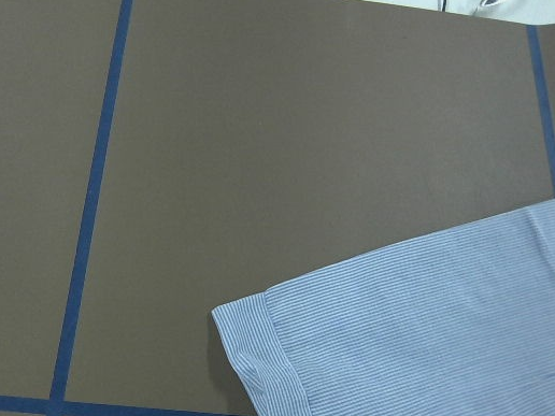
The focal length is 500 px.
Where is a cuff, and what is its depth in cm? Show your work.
Position in the image: (265, 371)
Opposite edges: (243, 386), (290, 366)
Size in pixels = √((290 - 243)² + (386 - 366)²) = 51 px
Physical size ≈ 3.8 cm
Distance from the camera = focal length × physical size / size in pixels = 500 × 3.8 / 51 = 37.3 cm
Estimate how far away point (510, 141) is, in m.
0.45
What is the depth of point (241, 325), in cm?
37.0
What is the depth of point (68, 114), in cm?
42.1
